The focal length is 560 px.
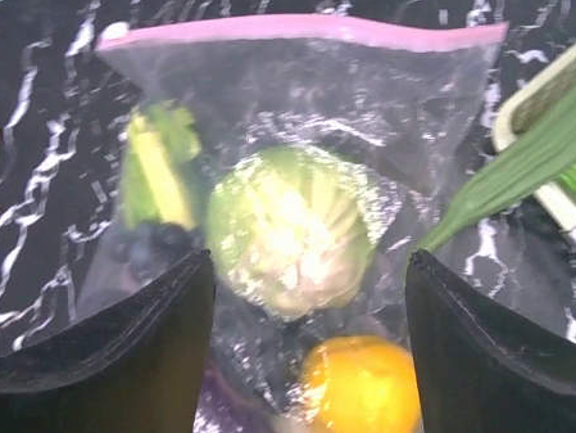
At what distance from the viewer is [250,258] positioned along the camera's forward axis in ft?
0.98

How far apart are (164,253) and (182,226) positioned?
20 millimetres

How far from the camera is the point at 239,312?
307 millimetres

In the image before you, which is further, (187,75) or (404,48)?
(187,75)

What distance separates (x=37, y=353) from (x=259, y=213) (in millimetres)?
216

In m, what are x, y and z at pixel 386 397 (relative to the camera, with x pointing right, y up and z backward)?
(0.050, -0.091, -0.284)

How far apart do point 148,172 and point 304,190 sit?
12.4 cm

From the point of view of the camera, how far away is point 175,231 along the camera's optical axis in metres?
0.35

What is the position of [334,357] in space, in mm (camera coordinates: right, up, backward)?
(25, -75, -299)

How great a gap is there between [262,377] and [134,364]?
229 millimetres

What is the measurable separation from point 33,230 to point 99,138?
85 millimetres

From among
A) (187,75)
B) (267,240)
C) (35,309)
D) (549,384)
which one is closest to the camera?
(549,384)

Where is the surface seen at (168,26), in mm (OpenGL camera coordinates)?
(-78, 124, -361)

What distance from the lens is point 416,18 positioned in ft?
1.17

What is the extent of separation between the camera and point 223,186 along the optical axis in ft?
1.04

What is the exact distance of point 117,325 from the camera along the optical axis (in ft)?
0.31

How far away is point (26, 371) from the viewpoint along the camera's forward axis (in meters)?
0.07

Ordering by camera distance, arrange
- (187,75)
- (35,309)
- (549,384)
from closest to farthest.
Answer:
(549,384)
(187,75)
(35,309)

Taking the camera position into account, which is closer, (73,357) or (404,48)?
(73,357)

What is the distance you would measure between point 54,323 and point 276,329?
0.20 meters

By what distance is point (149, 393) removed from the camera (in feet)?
0.31

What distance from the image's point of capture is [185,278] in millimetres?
123

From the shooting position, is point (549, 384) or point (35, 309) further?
point (35, 309)
